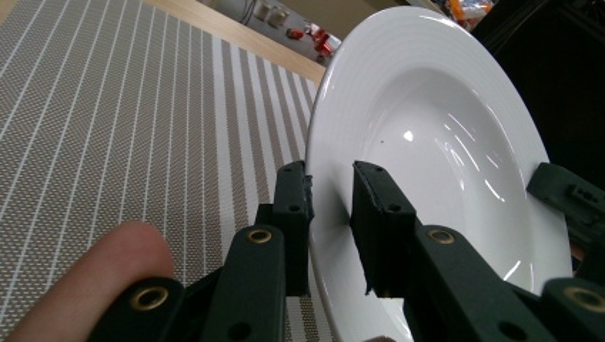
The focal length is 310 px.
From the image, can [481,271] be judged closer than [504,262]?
Yes

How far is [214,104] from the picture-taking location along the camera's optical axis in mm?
289

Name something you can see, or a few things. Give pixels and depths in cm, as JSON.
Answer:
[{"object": "white deep plate", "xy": [435, 143], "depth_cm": 19.3}]

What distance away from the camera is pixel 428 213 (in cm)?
17.8

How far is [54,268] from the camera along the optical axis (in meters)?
0.151

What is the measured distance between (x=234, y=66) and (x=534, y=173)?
0.296m

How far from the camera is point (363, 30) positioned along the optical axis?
0.126 metres

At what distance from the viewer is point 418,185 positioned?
0.590ft

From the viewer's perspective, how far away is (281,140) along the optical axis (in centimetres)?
31.9

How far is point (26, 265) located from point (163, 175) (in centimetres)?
8.8

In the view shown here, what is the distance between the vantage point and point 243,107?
0.312m

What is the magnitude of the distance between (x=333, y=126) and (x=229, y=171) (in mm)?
163

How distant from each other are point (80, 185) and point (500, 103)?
0.264 meters

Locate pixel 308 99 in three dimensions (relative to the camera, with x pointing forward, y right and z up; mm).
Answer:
(406, 8, 95)

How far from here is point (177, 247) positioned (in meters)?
0.193

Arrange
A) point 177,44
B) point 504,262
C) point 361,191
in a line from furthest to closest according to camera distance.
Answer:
point 177,44 > point 504,262 > point 361,191

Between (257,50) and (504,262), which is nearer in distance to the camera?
(504,262)

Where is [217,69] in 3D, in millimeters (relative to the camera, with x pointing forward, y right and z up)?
(324, -89, 107)
